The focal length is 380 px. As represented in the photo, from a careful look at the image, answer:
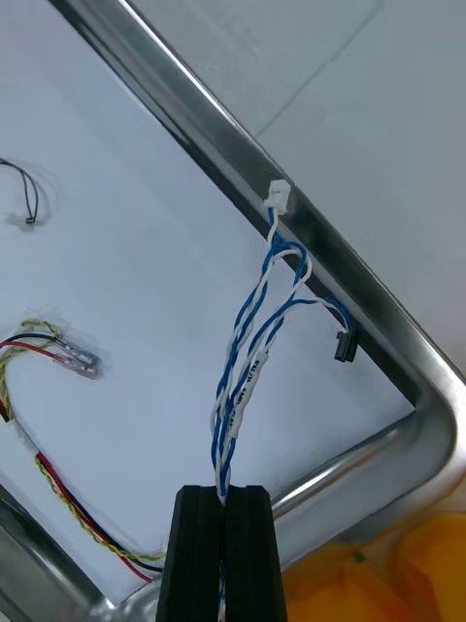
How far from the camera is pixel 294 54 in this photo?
0.154 meters

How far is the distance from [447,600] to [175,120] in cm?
23.6

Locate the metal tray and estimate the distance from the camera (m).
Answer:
(329, 259), 0.147 m

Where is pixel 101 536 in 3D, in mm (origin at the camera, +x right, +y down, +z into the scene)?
(-71, 130, 218)

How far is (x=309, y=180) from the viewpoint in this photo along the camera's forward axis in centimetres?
16.2

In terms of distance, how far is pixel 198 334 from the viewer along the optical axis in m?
0.184

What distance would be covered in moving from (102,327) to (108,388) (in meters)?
0.033

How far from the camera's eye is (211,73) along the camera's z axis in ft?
0.524

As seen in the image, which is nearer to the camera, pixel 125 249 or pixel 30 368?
pixel 125 249

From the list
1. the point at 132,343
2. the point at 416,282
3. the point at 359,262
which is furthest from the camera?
the point at 132,343

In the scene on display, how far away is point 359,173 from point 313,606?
228 millimetres

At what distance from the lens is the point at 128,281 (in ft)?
0.602

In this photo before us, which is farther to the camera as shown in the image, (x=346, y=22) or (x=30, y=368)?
(x=30, y=368)

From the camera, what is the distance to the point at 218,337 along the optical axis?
0.182 meters

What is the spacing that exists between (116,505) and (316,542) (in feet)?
0.366

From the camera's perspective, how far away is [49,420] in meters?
0.208

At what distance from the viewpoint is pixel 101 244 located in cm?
18.2

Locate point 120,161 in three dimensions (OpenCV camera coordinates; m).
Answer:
(-0.047, -0.067, 0.172)
